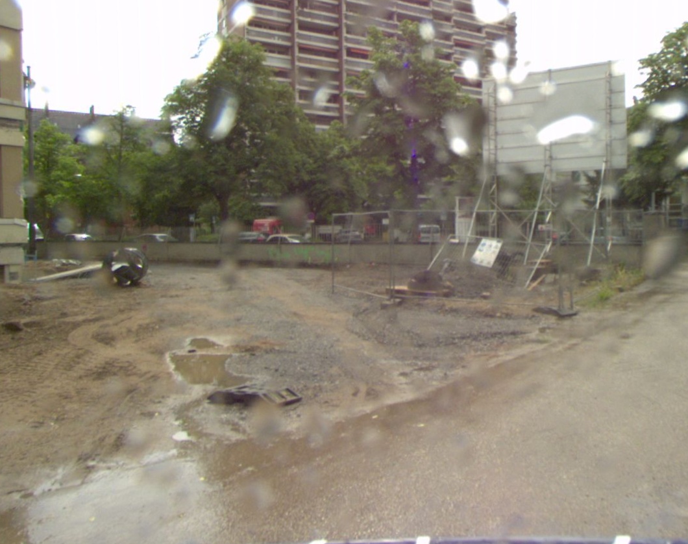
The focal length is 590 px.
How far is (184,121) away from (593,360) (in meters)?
30.0

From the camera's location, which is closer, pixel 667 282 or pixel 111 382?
pixel 111 382

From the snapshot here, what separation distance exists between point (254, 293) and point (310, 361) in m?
8.93

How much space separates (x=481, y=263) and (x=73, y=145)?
4132cm

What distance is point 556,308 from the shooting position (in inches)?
459

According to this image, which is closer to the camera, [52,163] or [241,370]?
[241,370]

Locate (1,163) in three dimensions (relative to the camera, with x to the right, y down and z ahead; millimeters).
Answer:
(-11748, -3902, 22557)

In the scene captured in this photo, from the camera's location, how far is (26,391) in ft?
22.9

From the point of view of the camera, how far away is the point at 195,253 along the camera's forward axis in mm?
31366

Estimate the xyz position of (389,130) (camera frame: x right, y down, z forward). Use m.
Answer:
(2.16, -6.15, 25.35)

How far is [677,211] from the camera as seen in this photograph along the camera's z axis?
4877 cm

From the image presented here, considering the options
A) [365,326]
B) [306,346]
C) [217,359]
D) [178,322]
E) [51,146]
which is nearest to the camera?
[217,359]

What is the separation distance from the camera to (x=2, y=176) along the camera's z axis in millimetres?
22596

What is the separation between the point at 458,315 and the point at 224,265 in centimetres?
2067

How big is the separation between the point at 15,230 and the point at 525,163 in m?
18.3

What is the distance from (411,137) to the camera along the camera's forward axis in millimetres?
26175

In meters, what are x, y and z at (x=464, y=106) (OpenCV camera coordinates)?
(5.40, -7.21, 24.84)

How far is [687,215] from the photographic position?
44.1m

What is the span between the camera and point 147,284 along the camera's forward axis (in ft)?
68.1

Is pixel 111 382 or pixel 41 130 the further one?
pixel 41 130

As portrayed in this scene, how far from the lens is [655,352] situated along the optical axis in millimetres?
7524

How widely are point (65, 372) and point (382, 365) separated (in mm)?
3845

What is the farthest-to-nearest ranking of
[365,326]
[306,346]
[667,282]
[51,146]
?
1. [51,146]
2. [667,282]
3. [365,326]
4. [306,346]
